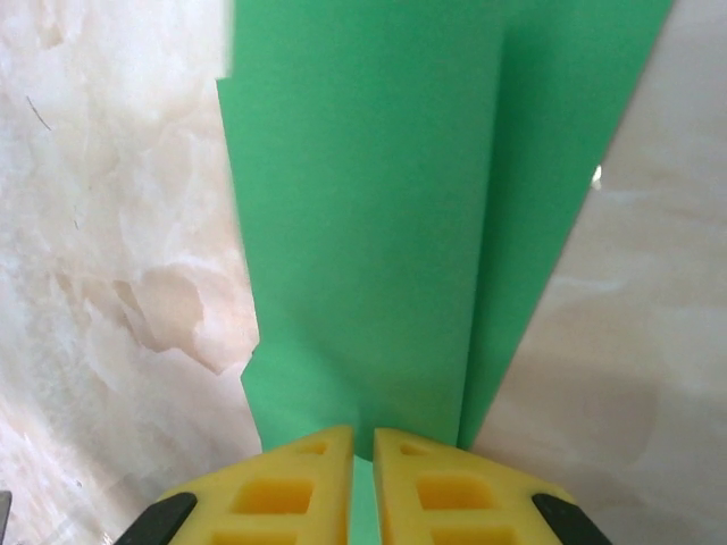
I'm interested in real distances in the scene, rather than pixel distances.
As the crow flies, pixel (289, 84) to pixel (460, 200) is 38 mm.
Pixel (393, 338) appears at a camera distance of 82 mm.
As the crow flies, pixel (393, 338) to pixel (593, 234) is 38 mm.
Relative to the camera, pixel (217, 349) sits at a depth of 113 mm.
